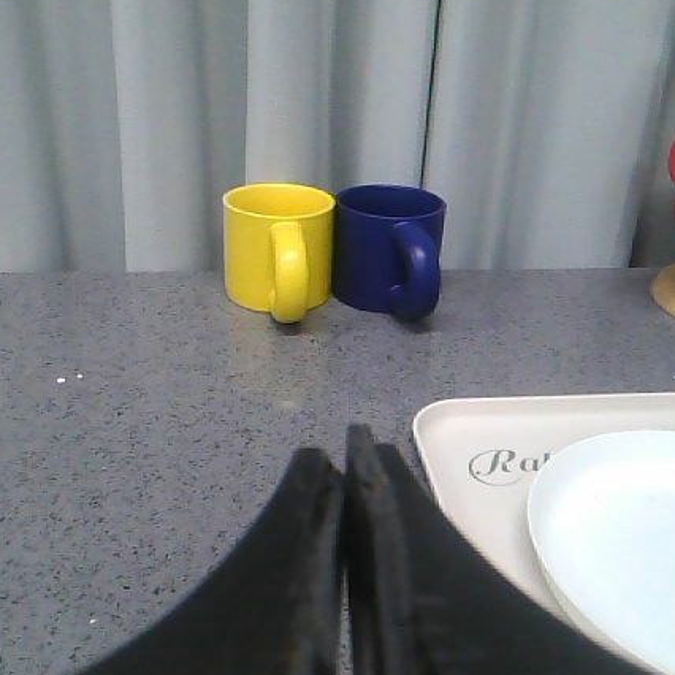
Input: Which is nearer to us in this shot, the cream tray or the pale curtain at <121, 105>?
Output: the cream tray
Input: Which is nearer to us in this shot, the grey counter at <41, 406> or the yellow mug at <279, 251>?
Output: the grey counter
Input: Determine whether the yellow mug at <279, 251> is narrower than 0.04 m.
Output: nope
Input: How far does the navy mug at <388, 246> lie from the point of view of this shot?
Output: approx. 0.587 m
